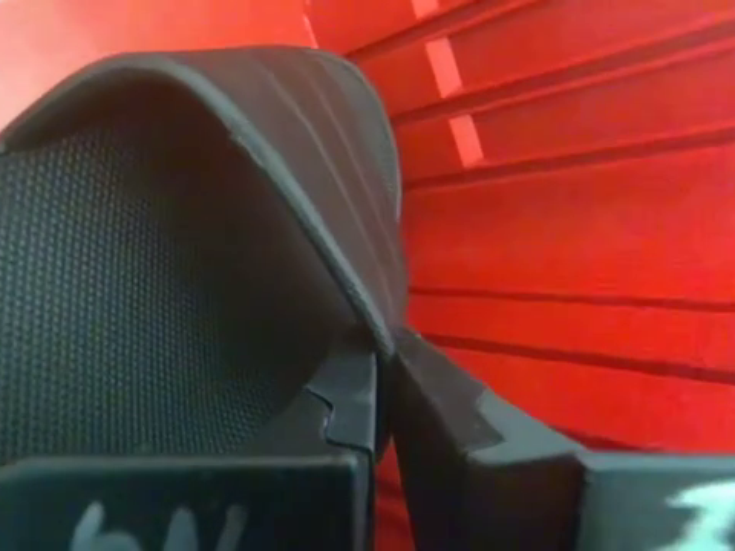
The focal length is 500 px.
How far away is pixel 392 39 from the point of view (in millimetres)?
220

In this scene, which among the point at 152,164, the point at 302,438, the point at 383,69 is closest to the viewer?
the point at 302,438

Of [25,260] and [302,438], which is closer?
[302,438]

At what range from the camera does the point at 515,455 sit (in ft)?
0.20

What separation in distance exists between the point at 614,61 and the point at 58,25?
19.2cm

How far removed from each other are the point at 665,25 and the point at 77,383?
20.1 cm

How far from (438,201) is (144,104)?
16.2cm

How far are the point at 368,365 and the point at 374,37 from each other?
7.25 inches

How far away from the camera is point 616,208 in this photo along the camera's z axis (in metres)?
0.19

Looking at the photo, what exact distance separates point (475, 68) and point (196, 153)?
0.14 metres

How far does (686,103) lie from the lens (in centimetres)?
17.6

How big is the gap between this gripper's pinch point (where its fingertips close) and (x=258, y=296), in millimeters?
42

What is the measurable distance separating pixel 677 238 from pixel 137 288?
0.575 feet

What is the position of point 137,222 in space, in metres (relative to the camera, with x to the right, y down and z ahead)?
(-0.056, -0.013, 0.116)

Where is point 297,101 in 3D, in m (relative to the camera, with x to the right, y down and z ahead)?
(-0.017, -0.043, 0.122)

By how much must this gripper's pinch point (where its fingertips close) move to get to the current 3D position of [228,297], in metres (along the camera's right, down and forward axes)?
(-0.038, -0.012, 0.023)

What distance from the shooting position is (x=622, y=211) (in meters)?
0.19

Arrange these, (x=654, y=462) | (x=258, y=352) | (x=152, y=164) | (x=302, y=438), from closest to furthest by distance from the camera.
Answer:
(x=654, y=462) → (x=302, y=438) → (x=152, y=164) → (x=258, y=352)

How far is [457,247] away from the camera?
0.770ft

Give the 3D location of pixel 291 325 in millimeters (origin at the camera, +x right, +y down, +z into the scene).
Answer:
(-21, 13, 134)

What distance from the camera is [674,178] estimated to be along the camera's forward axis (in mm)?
183

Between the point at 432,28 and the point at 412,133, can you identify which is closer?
the point at 432,28

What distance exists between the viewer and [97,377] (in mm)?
111

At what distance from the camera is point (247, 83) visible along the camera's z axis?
102 millimetres

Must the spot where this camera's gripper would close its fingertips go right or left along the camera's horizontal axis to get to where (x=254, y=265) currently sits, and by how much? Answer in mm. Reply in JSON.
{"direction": "left", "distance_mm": 32}

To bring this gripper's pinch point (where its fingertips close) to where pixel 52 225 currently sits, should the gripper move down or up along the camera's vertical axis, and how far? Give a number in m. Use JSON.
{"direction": "up", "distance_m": 0.029}

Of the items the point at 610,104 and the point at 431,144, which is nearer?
the point at 610,104
